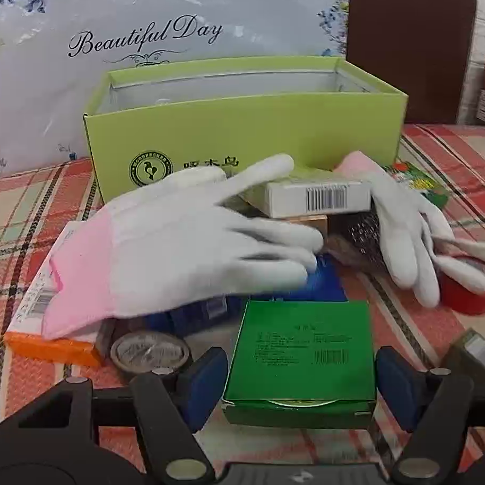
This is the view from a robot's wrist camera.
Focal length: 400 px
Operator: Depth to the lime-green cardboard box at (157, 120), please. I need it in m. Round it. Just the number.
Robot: 0.28
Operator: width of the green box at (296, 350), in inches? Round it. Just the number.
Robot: 2
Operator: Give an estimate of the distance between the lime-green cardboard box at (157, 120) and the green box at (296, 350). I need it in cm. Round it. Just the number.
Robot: 22
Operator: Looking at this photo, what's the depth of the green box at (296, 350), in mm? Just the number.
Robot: 146
